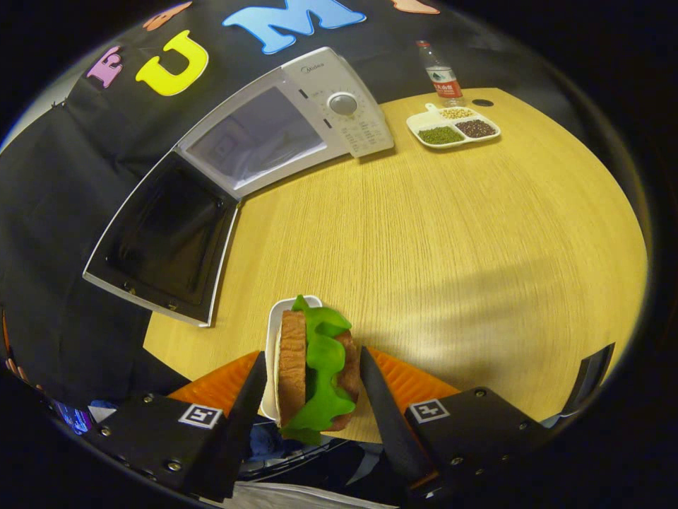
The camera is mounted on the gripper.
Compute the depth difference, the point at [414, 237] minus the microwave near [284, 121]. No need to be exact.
around -8 cm
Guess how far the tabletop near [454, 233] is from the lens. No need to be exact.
around 24 cm
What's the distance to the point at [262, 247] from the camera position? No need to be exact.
around 38 cm
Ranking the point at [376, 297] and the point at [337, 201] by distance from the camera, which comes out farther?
the point at [337, 201]
